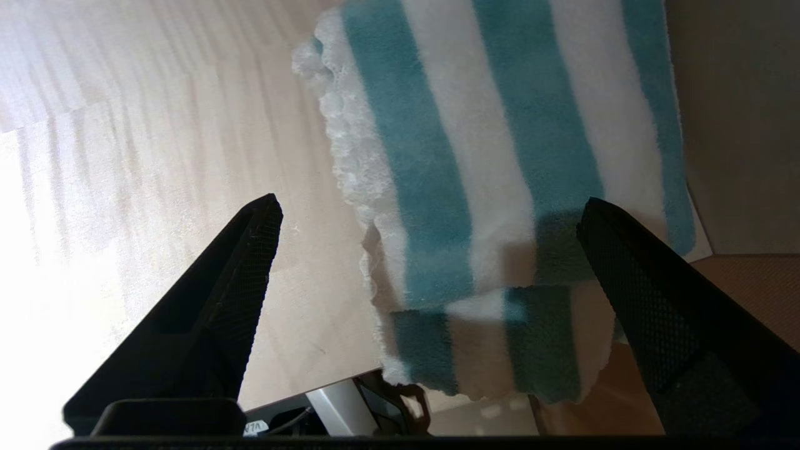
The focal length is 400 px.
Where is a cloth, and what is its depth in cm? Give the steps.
Location: (500, 157)
Opposite edges: (357, 216), (683, 167)
Span in pixels = sqrt((683 - 357)^2 + (216 - 167)^2) = 330 px
True span ≈ 14.9 cm
Distance = focal length * true span / span in pixels = 400 * 14.9 / 330 = 18.1 cm
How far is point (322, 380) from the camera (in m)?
0.225
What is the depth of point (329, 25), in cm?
18.4
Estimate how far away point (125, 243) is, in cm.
23.4
